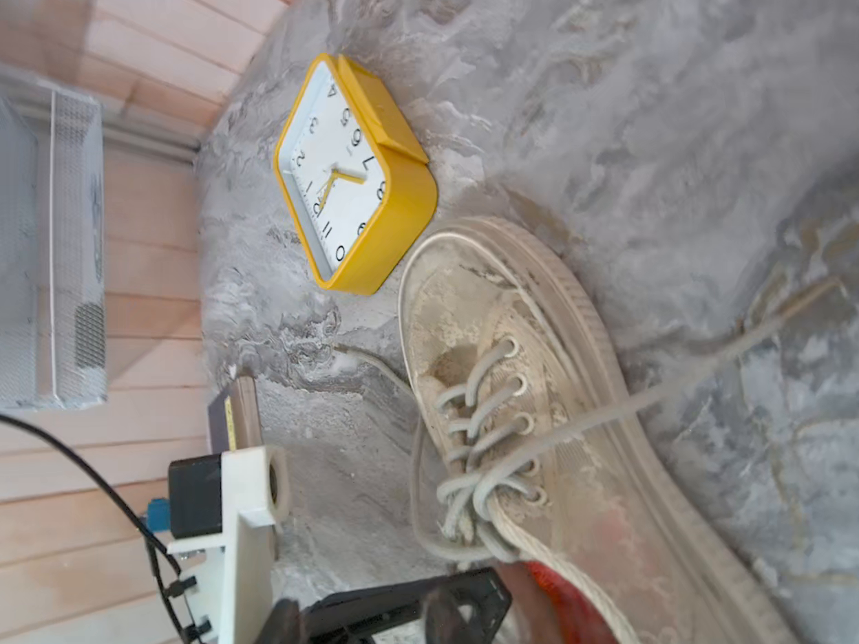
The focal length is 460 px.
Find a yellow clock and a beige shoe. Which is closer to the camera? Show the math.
Yellow clock: pixel (349, 158), depth: about 32.9 cm
Beige shoe: pixel (560, 491), depth: about 18.3 cm
Compare the depths: 18.3 < 32.9
Closer to the camera: beige shoe
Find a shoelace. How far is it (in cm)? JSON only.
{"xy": [478, 543], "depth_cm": 18.7}
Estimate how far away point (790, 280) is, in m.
0.169
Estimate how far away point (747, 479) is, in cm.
17.9
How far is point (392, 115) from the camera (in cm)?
31.5
